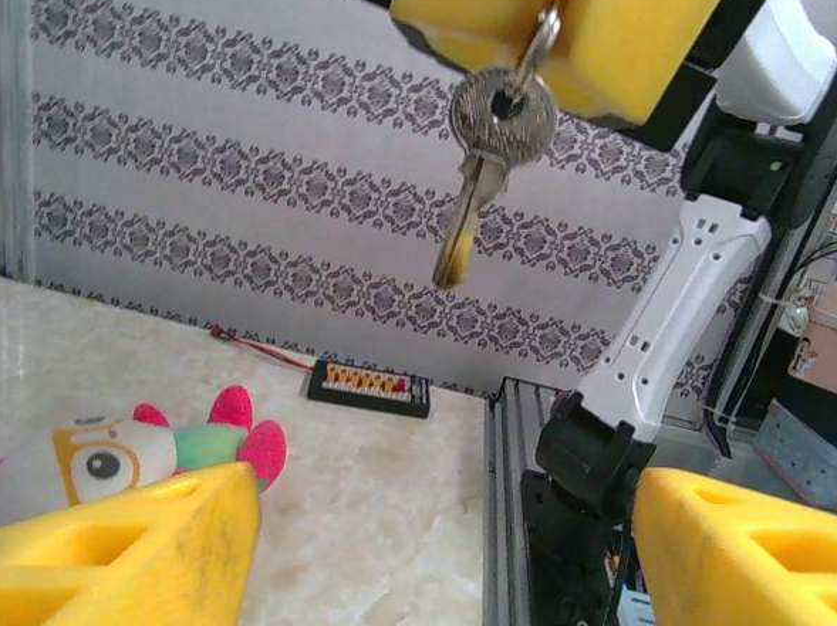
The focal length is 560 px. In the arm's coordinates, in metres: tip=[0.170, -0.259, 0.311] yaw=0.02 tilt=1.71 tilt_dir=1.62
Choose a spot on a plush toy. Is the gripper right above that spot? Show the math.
Plush toy: at (90, 459)
Where the gripper would land: (447, 493)
Offset right in the picture ≈ -0.199 m
Offset up in the picture ≈ 0.242 m
Picture right, in the arm's axes = (cos(yaw), sin(yaw)) = (cos(0.02), sin(0.02)) = (1.000, 0.020)
Picture up, in the arm's axes = (-sin(yaw), cos(yaw)) = (-0.020, 1.000)
Move = offset right × picture right + offset up × picture up = -0.199 × (1.000, 0.020) + 0.242 × (-0.020, 1.000) = (-0.204, 0.238) m
New position = tip + move = (0.170, -0.259) + (-0.204, 0.238) = (-0.034, -0.021) m
Length of the move = √((-0.204)² + 0.238²) = 0.313 m
Lined up (within 0.02 m)? 0.313 ≥ 0.02, so no
